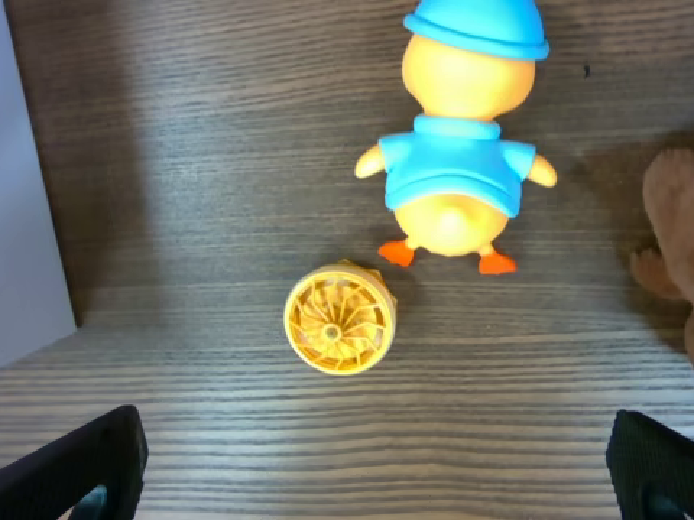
From the surface at (232, 228), how far is the surface at (253, 72)?
Close to 75 mm.
Let me know the depth of the surface at (253, 72).
Looks like 220 mm.
What's the depth of the surface at (414, 273) in this frame?
Around 226 mm.
When you look at this photo, can you tell me which of the two, the surface at (613, 438) or the surface at (665, 28), is positioned farther away from the camera that took it?
The surface at (665, 28) is the farther one.
Checking: how far is the surface at (362, 230) from my camera right now?
227 mm, roughly.
